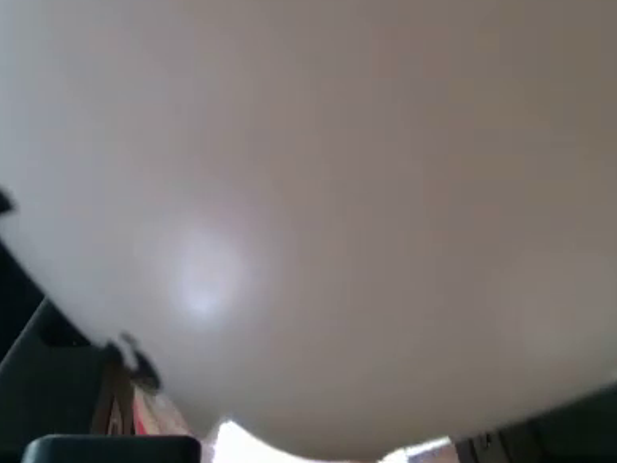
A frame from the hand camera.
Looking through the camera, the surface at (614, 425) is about 74 mm away.
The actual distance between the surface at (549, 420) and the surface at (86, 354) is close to 66 mm.
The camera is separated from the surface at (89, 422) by 68 mm.
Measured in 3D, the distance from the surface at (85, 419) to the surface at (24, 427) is 8 mm.
